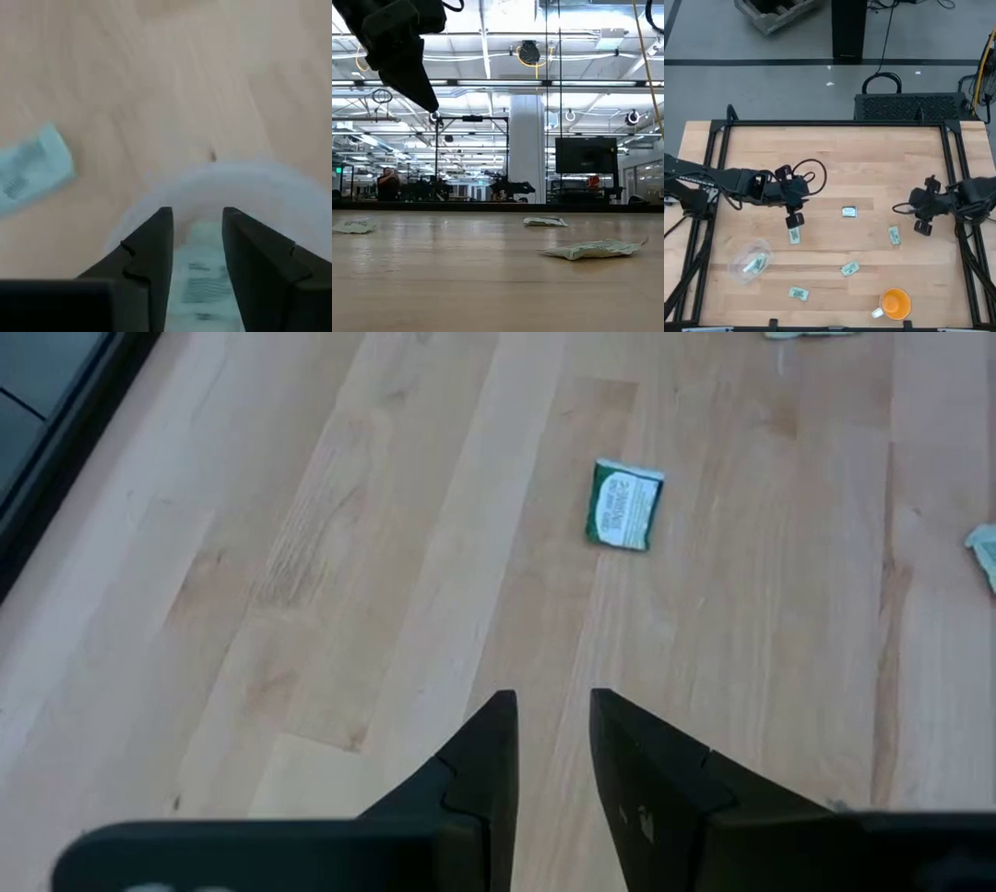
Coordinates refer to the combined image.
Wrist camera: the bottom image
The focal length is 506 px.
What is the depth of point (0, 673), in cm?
28.9
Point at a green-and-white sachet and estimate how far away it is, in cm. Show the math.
Pixel: (624, 503)
Endpoints: (589, 499), (653, 513)
Size in pixels = √((653 - 589)² + (513 - 499)²) = 66 px
Real size ≈ 3.6 cm
Depth = focal length · real size / size in pixels = 506 · 3.6 / 66 = 27.6 cm
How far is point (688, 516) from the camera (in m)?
0.27
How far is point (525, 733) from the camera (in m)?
0.24
